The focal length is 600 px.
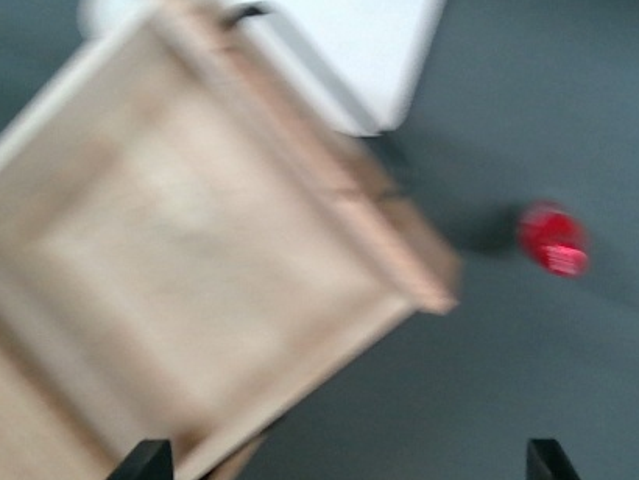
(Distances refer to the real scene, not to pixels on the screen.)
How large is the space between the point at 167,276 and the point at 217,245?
4.7 centimetres

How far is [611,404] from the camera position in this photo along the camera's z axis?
648 mm

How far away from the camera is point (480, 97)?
24.41 inches

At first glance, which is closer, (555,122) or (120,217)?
(120,217)

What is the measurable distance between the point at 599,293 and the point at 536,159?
0.534 feet

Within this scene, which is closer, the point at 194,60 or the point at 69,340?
the point at 194,60

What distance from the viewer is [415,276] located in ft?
1.160

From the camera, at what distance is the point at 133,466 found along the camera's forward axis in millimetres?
131

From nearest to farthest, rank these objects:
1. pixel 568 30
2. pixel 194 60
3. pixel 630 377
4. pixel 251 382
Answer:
1. pixel 194 60
2. pixel 251 382
3. pixel 568 30
4. pixel 630 377

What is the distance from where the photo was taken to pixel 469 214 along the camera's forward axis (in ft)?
2.123

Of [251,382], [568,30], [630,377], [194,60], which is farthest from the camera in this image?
[630,377]

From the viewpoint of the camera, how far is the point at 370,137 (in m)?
0.658

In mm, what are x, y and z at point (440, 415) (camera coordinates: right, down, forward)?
(144, 209, 703)

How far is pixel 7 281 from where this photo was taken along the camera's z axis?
1.583 feet

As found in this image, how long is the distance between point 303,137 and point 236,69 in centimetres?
5.5

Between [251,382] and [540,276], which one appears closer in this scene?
[251,382]

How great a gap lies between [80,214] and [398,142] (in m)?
0.334

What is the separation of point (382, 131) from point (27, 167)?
351 millimetres

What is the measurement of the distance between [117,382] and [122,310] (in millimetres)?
57

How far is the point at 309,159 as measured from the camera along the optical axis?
1.165 feet

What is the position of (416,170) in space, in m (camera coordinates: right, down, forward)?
(0.107, -0.076, 0.653)

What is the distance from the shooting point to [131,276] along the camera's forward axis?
0.464m

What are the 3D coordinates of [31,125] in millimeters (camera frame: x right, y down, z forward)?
(-190, -76, 418)
